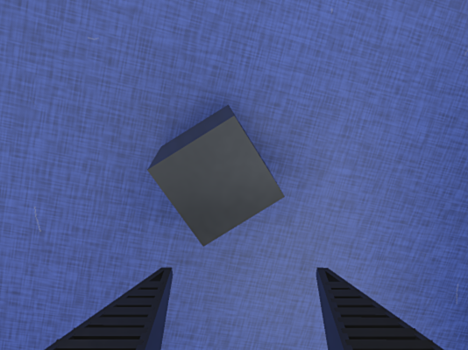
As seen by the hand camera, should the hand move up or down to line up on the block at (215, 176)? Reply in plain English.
To be aimed dead at the block at (215, 176), I should move in my camera view up.
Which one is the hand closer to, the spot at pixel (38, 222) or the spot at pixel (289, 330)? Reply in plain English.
Weighing the spot at pixel (38, 222) against the spot at pixel (289, 330), the one closer to the hand is the spot at pixel (289, 330).
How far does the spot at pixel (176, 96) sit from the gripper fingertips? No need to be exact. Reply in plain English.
The Euclidean distance from the gripper fingertips to the spot at pixel (176, 96) is 9cm.
